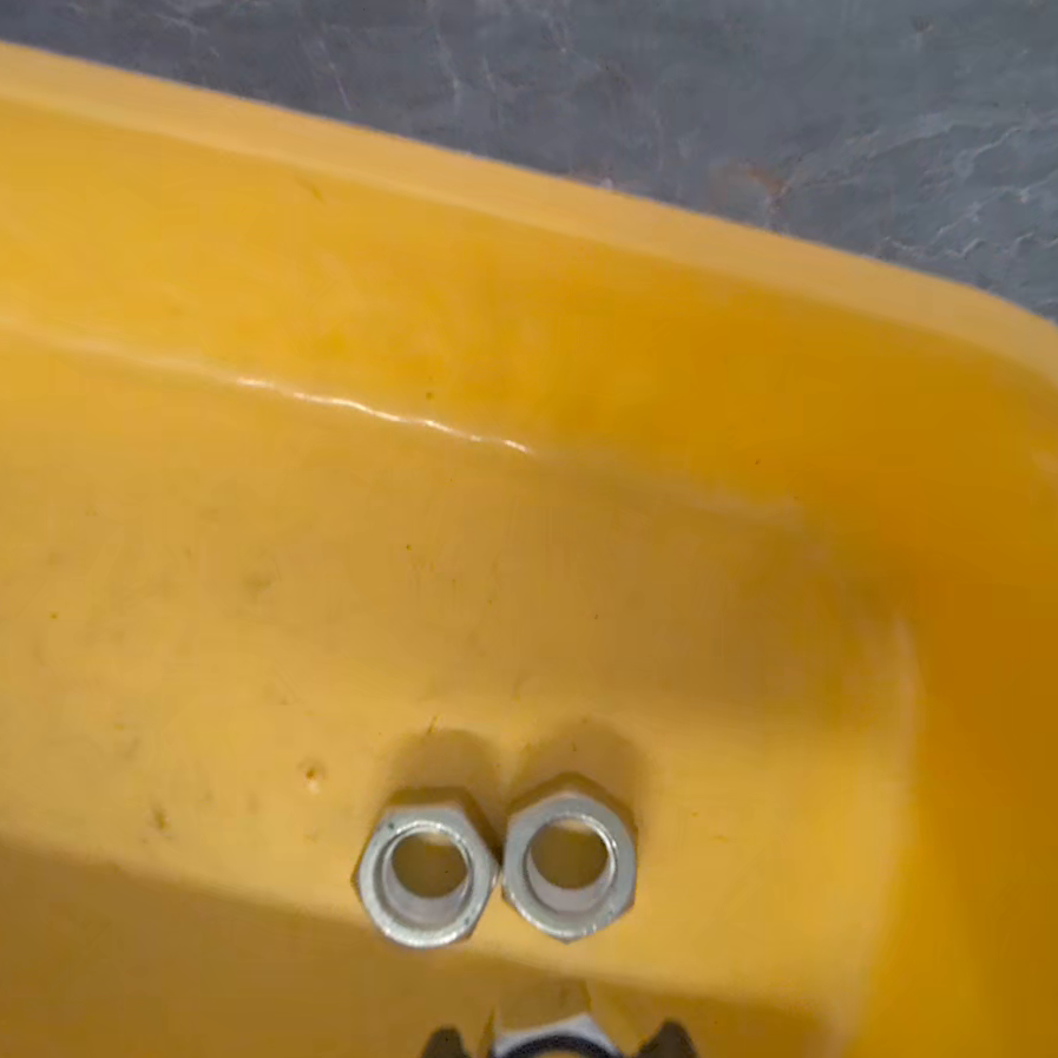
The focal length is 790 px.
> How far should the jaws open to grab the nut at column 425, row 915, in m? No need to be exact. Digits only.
0.02
